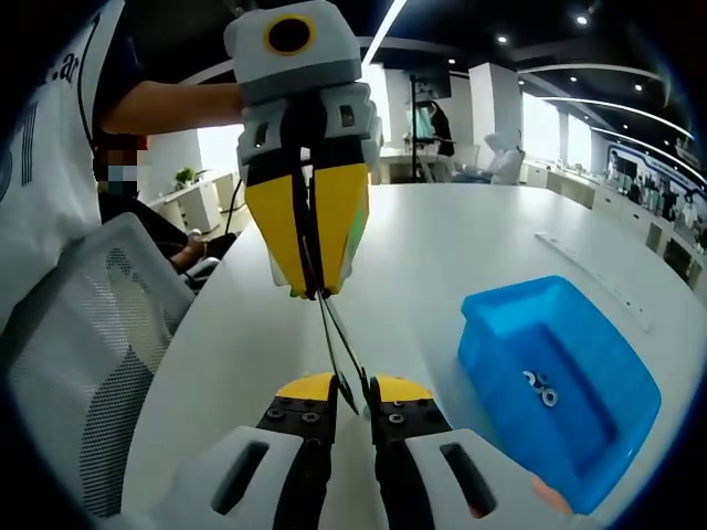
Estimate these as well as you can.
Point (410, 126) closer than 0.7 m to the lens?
No.

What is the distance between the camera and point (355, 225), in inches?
About 3 in.

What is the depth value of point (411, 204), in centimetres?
About 52 cm.

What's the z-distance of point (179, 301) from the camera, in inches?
About 9 in.

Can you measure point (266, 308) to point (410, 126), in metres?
About 1.94 m.

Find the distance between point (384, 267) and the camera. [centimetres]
About 29 cm.

